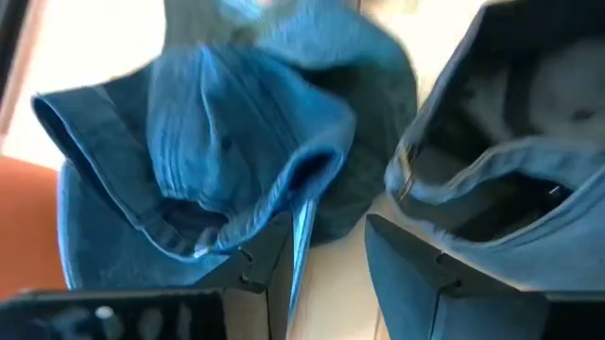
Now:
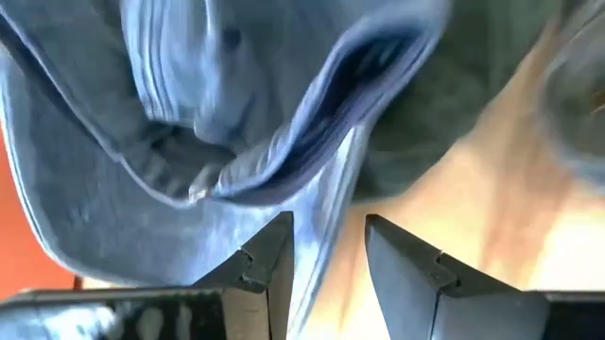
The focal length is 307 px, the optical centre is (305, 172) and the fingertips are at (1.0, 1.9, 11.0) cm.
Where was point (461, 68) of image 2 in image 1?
[372, 154]
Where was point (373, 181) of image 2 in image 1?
[326, 227]
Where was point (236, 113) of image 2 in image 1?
[229, 191]
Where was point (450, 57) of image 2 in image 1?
[364, 147]
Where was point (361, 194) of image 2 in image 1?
[315, 240]
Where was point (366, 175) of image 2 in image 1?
[318, 226]
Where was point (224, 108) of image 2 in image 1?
[221, 188]
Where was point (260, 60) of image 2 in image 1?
[244, 157]
